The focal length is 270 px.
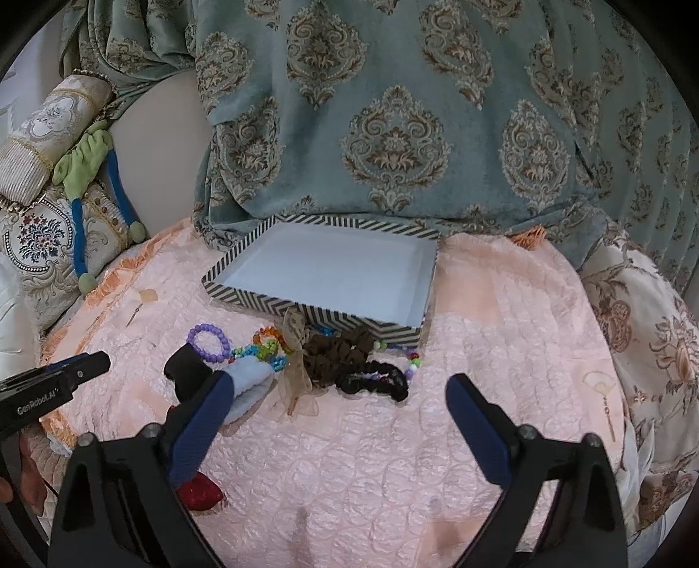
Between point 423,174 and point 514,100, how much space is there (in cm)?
27.4

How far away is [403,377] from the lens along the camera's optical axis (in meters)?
0.241

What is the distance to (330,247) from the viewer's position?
0.458 m

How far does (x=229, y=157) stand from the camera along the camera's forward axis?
47.5cm

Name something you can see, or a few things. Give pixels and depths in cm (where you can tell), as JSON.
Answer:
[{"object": "multicoloured bead bracelet", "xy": [268, 345]}, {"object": "sheer tan bow", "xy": [299, 372], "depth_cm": 24.8}, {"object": "pale blue scrunchie", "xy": [249, 385], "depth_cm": 24.4}, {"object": "pink quilted cover", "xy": [358, 459], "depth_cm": 20.1}, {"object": "black scrunchie", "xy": [376, 383], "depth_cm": 25.4}, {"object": "purple bead bracelet", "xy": [209, 343]}]

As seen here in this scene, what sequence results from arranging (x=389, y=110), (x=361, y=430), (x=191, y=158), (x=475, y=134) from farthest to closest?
(x=191, y=158), (x=389, y=110), (x=475, y=134), (x=361, y=430)

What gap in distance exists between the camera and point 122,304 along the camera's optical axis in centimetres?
41.7

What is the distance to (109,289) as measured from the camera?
456 millimetres

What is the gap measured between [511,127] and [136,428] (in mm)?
769

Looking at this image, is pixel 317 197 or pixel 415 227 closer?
pixel 415 227

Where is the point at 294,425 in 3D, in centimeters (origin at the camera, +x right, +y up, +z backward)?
(-4.1, -12.2, -23.4)

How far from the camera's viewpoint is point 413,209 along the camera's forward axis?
46.7 cm

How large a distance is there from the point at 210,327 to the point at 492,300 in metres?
0.399

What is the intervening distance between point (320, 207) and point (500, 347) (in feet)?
1.298

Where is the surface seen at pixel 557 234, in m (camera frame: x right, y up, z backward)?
(0.458, 0.133, -0.406)

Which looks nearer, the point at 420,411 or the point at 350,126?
the point at 420,411

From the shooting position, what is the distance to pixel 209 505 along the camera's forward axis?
155 millimetres

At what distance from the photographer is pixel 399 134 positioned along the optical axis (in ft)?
1.396
